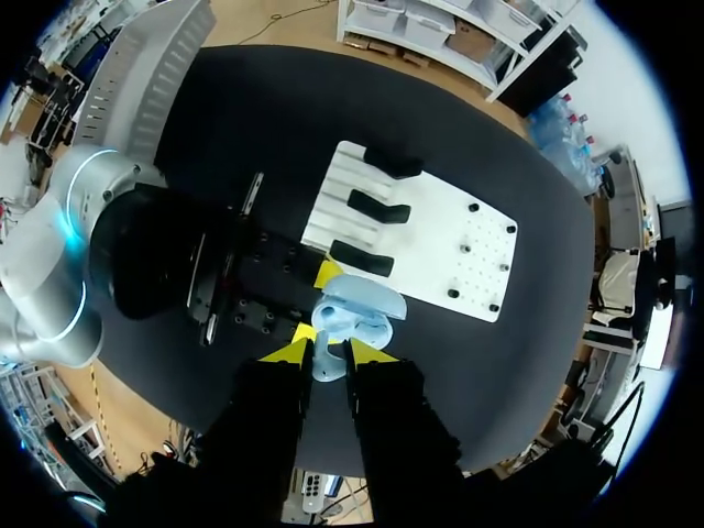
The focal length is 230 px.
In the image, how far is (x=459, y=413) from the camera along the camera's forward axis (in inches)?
10.82

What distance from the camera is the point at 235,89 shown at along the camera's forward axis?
26.9 centimetres

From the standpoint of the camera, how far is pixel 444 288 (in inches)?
10.70

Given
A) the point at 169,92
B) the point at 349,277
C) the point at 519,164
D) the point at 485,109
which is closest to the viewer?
the point at 349,277

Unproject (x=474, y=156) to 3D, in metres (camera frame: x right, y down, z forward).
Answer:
(0.211, -0.154, 0.291)

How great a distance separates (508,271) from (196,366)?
0.469m

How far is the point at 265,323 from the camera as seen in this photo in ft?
0.474

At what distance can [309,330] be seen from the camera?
14.1cm

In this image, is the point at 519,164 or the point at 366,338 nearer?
the point at 366,338

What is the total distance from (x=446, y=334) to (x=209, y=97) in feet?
1.653

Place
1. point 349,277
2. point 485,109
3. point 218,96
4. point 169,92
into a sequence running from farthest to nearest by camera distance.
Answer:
point 485,109 > point 218,96 > point 169,92 > point 349,277

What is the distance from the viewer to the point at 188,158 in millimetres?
261

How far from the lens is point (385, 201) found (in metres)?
0.270

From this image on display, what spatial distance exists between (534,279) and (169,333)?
0.573 meters

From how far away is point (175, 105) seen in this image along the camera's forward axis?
25.9 cm

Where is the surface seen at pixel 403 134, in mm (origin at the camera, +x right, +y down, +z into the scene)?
(90, -170, 283)

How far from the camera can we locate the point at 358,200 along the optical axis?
24.3 cm

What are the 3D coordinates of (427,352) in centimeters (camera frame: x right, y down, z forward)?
(11.8, 12.7, 27.4)

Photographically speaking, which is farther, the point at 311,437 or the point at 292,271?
the point at 311,437

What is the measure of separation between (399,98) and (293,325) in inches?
13.46

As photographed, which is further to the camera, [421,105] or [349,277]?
[421,105]

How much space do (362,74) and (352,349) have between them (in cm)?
38.1

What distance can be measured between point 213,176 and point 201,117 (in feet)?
0.383
